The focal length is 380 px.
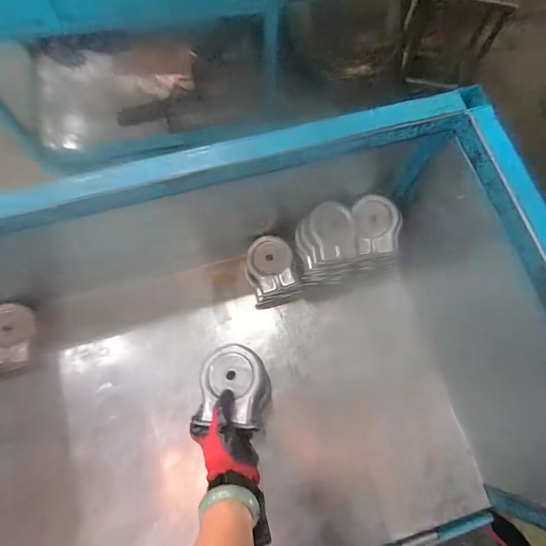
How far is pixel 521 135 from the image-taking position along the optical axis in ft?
7.386

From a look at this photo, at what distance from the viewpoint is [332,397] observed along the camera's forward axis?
31.23 inches

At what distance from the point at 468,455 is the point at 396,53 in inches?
73.39

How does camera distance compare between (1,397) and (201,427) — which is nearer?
(201,427)

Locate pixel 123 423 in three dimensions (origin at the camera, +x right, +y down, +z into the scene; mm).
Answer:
(-300, 303, 760)

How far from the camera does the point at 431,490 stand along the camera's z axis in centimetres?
74.2

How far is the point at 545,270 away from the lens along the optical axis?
478 mm

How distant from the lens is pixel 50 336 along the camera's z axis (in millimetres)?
780

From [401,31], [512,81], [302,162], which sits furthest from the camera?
[512,81]

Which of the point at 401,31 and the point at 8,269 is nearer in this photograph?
the point at 8,269

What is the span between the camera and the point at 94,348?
31.40 inches

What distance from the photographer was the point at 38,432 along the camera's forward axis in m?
0.733

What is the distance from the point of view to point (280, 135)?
539mm

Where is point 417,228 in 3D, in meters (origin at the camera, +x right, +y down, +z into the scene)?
(0.317, -0.098, 0.827)

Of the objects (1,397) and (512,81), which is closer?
(1,397)

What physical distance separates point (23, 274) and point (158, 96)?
1139 mm

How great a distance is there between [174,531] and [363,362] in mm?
484

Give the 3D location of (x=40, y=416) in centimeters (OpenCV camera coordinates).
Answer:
(-45.7, 28.2, 74.2)

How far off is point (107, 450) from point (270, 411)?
326 millimetres

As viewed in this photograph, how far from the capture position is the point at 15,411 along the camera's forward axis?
736 mm

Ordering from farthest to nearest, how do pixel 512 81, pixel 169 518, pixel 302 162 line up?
1. pixel 512 81
2. pixel 169 518
3. pixel 302 162

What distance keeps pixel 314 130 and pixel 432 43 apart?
1.796m

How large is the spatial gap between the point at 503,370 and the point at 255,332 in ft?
1.641
